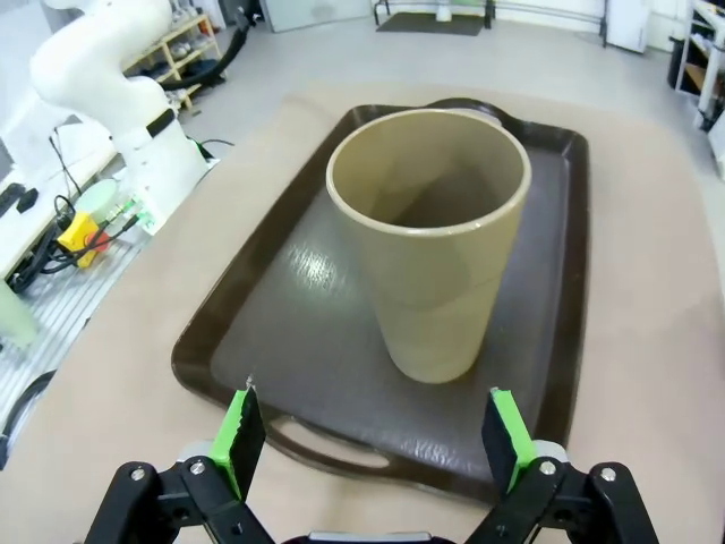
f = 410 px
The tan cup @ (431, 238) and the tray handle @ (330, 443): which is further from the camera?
The tray handle
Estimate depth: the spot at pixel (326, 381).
Approx. 29.0 centimeters
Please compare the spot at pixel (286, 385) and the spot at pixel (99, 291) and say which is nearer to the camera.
The spot at pixel (286, 385)
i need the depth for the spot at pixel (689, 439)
Approx. 21.2 centimeters
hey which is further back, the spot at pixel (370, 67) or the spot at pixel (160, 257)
The spot at pixel (370, 67)
